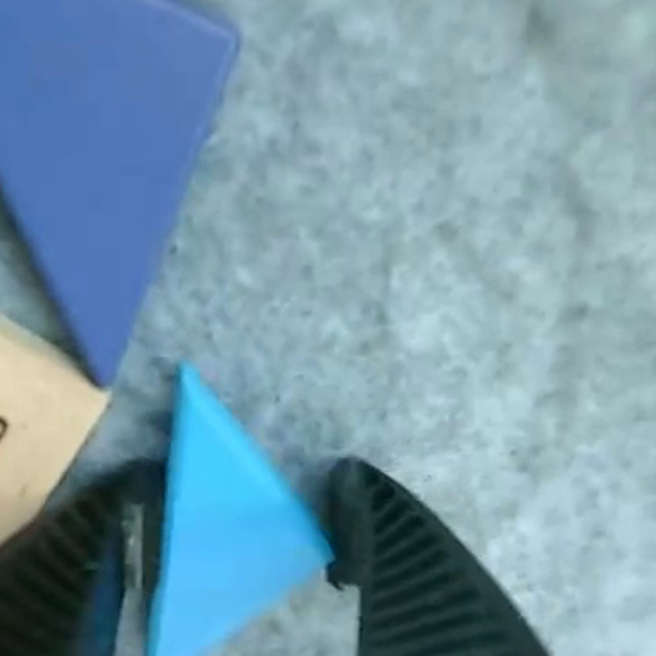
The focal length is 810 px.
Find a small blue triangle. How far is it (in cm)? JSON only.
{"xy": [246, 539], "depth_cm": 10.8}
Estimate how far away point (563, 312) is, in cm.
11.7
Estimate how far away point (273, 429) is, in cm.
11.7
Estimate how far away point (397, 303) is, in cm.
11.5
